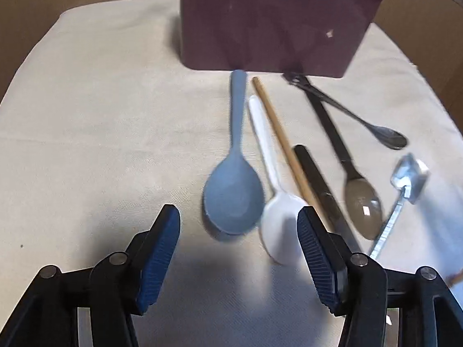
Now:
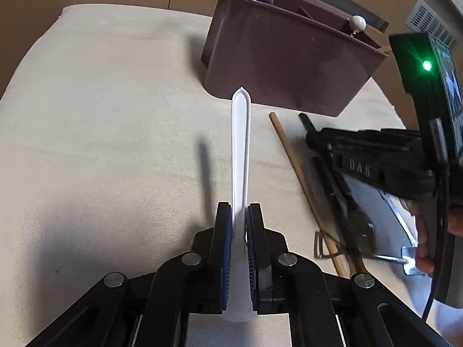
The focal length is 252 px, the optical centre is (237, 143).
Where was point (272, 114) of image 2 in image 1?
[255, 79]
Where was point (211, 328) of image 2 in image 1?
[155, 313]
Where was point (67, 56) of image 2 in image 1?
[56, 56]
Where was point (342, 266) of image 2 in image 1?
hidden
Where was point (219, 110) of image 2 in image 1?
[191, 82]
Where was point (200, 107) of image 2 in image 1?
[174, 82]
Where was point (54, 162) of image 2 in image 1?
[34, 150]
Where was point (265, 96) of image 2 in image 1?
[248, 62]
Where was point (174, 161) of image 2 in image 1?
[138, 137]
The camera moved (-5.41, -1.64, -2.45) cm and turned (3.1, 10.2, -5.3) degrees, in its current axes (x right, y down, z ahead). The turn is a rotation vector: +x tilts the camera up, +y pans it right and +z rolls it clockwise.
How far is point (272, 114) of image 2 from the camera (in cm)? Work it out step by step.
Match in image 1: (255, 79)
Lens distortion: small
Without the rotation = (255, 79) rotated by (-3.1, -10.2, 5.3) degrees = (215, 93)
Shift in x = 215 - 272 = -57 px
Pixels from centre = 215 - 237 = -22 px
Depth = (focal length · move right - pixels from centre · move ahead) / shift = (252 · (-5.41) - (-22) · (-2.45)) / (-57) = (-1363.32 - 53.9) / (-57) = -1417.22 / (-57) = 24.9 cm
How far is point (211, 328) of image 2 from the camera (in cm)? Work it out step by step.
Match in image 1: (155, 313)
Lens distortion: too large to triangulate
Depth ≈ 11.5 cm
